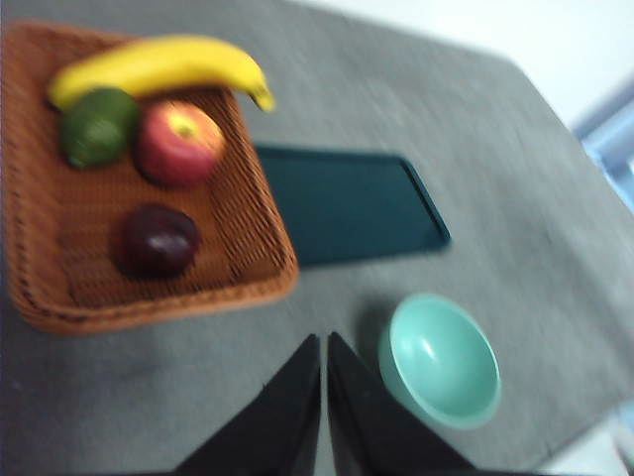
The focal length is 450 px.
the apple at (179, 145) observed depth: 0.37 meters.
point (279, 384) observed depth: 0.09 meters.
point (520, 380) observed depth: 0.52 meters.
